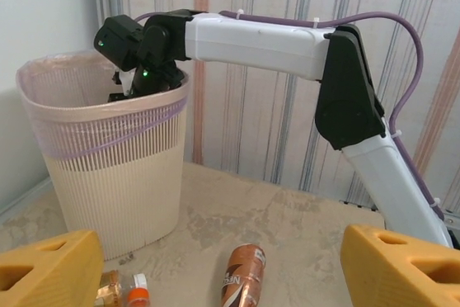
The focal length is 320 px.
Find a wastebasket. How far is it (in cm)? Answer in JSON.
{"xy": [114, 154], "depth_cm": 45.4}
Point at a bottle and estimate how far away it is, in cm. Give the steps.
Position in the image: (244, 276)
Opposite edges: (224, 281), (260, 287)
Apparent size = √((260 - 224)² + (287 - 281)²) = 36 px
Physical size ≈ 5.5 cm
Distance = focal length · physical size / apparent size = 320 · 5.5 / 36 = 48.9 cm
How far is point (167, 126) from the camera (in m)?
0.487
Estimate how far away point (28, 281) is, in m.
0.064
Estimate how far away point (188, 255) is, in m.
0.572
